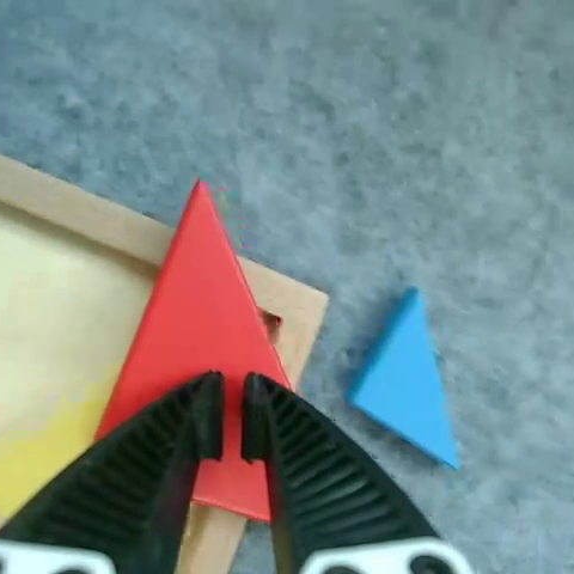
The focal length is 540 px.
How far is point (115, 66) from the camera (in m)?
0.143
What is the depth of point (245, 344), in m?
0.135
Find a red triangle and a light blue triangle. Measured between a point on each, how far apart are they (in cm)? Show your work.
Red triangle: pixel (195, 324), depth ≈ 13.3 cm
Light blue triangle: pixel (405, 377), depth ≈ 14.3 cm
Gap across the image ≈ 5.7 cm
Depth gap = 14.3 - 13.3 = 1.0 cm
Total distance = √(gap across the image² + depth gap²) = √(5.7² + 1.0²) = 5.8 cm
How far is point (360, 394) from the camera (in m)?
0.142
